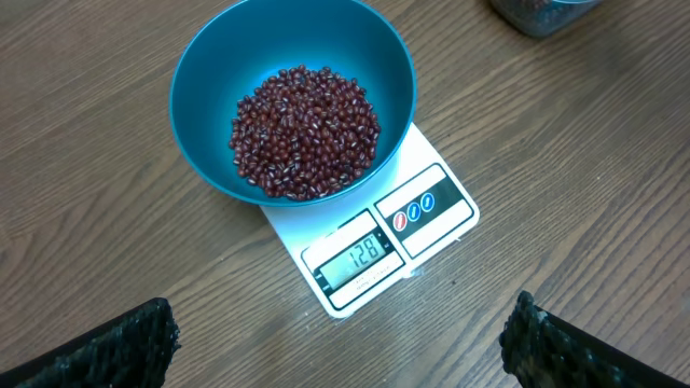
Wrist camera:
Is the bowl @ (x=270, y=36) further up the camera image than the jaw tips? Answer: Yes.
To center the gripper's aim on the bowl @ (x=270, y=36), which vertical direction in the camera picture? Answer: Up.
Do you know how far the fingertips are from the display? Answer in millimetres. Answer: 194 mm.
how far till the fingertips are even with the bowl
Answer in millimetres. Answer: 245 mm.
